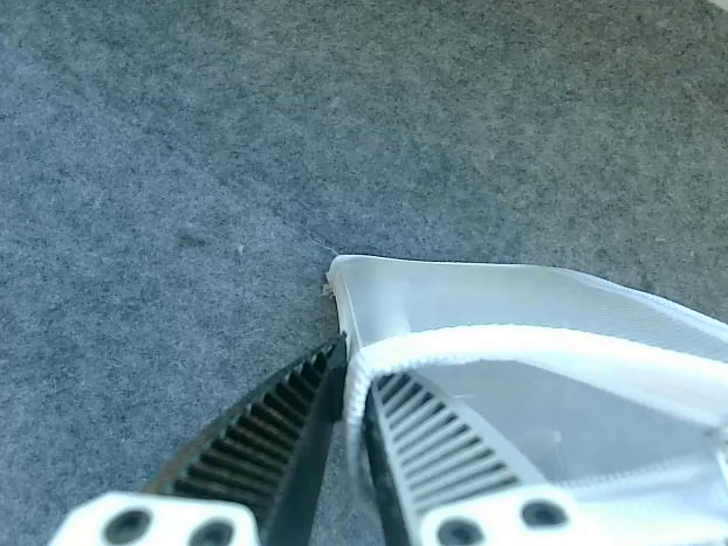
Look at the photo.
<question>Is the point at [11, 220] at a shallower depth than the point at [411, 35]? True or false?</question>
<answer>true</answer>
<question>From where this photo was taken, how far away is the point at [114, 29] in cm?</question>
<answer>40.1 cm</answer>
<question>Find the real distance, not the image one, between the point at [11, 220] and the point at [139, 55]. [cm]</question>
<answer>15.0 cm</answer>
